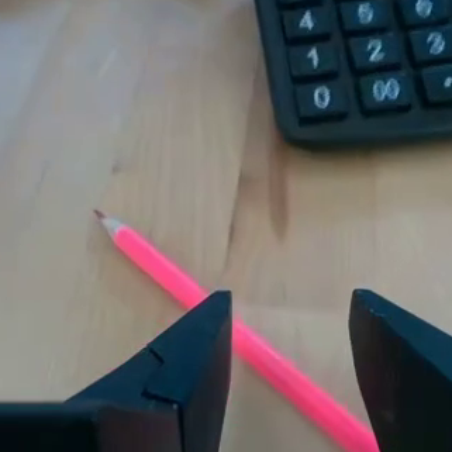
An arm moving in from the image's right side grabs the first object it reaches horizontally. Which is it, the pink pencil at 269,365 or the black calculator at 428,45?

the black calculator

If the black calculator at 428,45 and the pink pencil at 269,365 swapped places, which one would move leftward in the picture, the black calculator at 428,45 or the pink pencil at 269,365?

the black calculator

